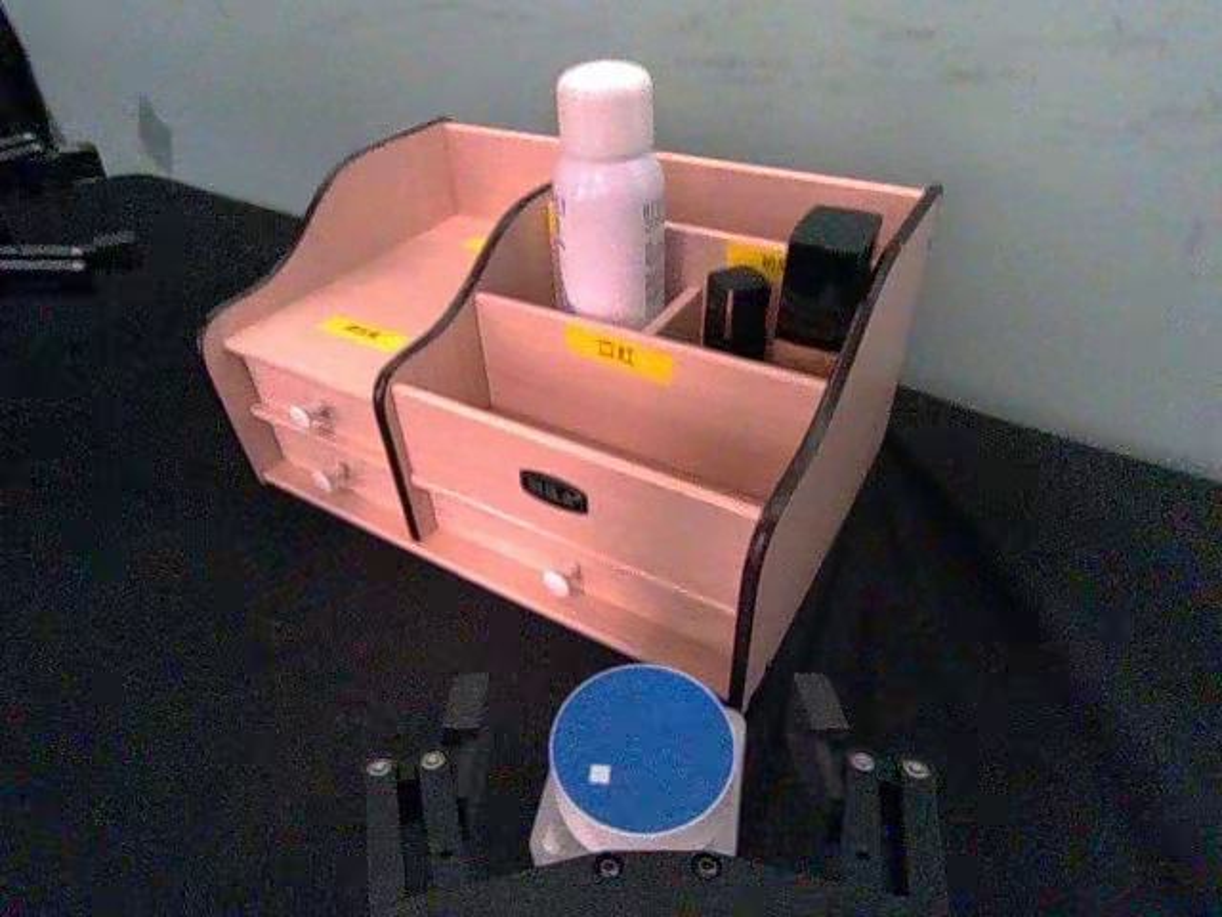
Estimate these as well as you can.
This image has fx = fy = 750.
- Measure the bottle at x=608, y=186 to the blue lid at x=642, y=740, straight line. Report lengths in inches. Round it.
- I'd say 8 in.
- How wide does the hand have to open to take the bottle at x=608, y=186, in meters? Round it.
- Looks like 0.04 m.
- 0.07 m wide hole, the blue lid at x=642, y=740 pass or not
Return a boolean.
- true
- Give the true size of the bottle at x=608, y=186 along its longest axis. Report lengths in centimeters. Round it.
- Around 10 cm, longest side.
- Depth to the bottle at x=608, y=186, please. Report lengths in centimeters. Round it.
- About 28 cm.
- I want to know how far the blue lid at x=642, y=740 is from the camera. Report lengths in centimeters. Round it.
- About 20 cm.
